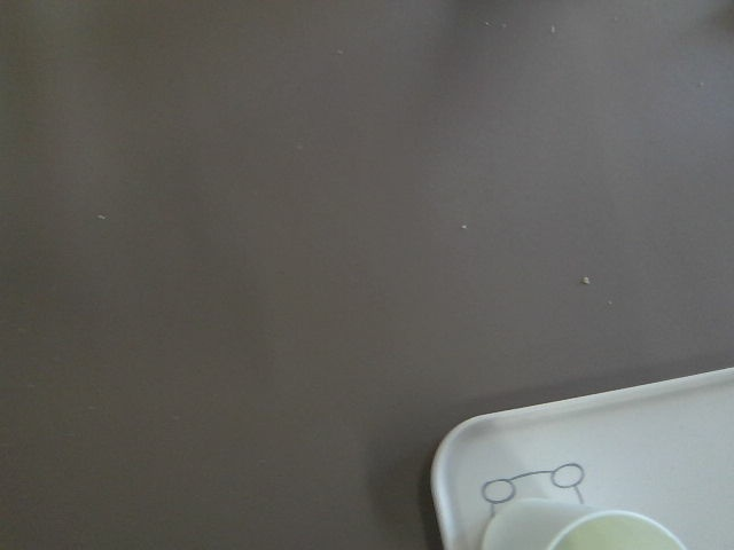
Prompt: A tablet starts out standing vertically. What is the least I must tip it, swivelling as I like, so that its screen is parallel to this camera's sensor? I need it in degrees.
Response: 76

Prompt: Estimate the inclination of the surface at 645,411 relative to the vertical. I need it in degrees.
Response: 89

